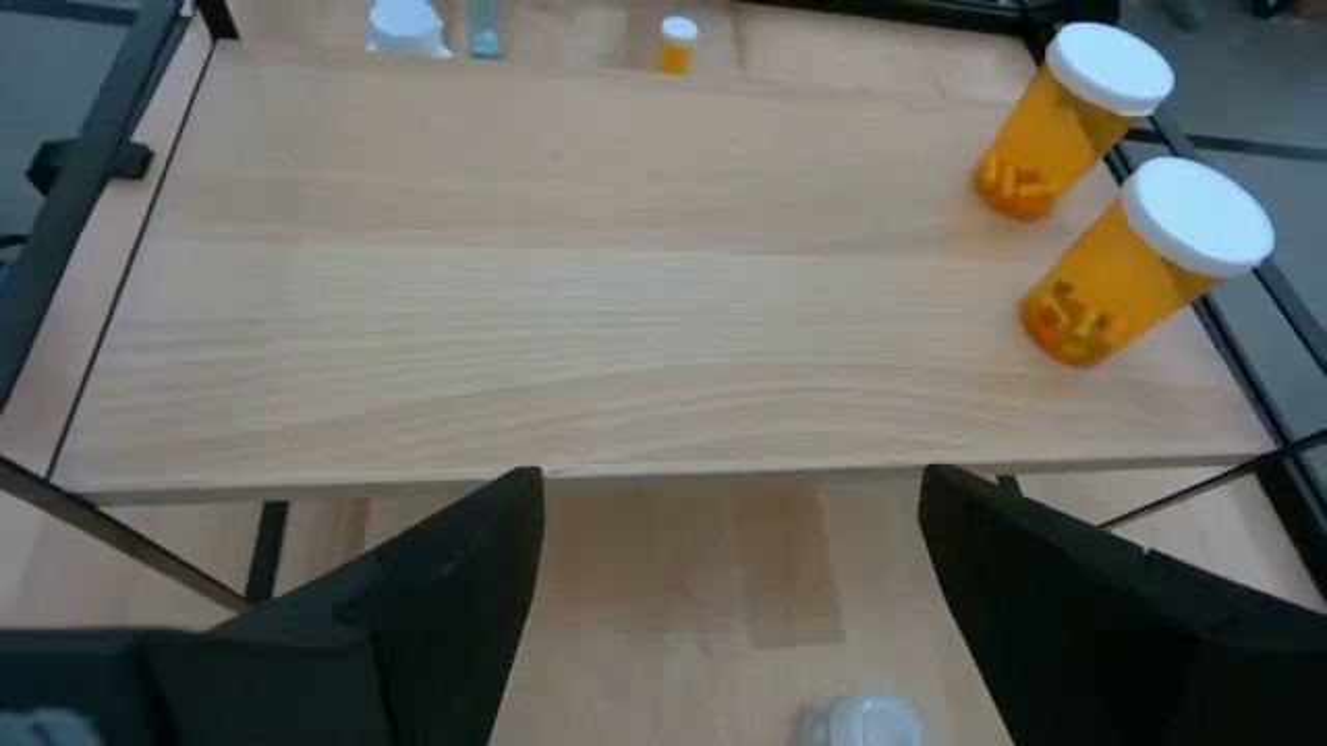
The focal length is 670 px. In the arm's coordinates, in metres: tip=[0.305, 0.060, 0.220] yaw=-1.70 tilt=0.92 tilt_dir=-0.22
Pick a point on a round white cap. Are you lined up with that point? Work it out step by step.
Round white cap: pixel (685, 32)
Spot straight below the gripper: (623, 682)
Offset right in the image ≈ 0.023 m
Offset up in the image ≈ 0.410 m
Image right, in the arm's axes = (cos(yaw), sin(yaw)) = (cos(-1.70), sin(-1.70)) = (-0.129, -0.992)
Image up, in the arm's axes = (-sin(yaw), cos(yaw)) = (0.992, -0.129)
Move = offset right × image right + offset up × image up = 0.023 × (-0.129, -0.992) + 0.410 × (0.992, -0.129) = (0.404, -0.076) m
New position = tip + move = (0.305, 0.060) + (0.404, -0.076) = (0.709, -0.016) m
Distance to move = √(0.404² + (-0.076)²) = 0.411 m
Lined up (within 0.02 m)? 0.411 ≥ 0.02, so no
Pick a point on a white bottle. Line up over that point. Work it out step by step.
White bottle: pixel (407, 32)
Spot straight below the gripper: (623, 682)
Offset right in the image ≈ -0.146 m
Offset up in the image ≈ 0.332 m
Image right, in the arm's axes = (cos(yaw), sin(yaw)) = (cos(-1.70), sin(-1.70)) = (-0.129, -0.992)
Image up, in the arm's axes = (-sin(yaw), cos(yaw)) = (0.992, -0.129)
Move = offset right × image right + offset up × image up = -0.146 × (-0.129, -0.992) + 0.332 × (0.992, -0.129) = (0.348, 0.102) m
New position = tip + move = (0.305, 0.060) + (0.348, 0.102) = (0.653, 0.162) m
Distance to move = √(0.348² + 0.102²) = 0.363 m
Lined up before moving (within 0.02 m)? 0.363 ≥ 0.02, so no
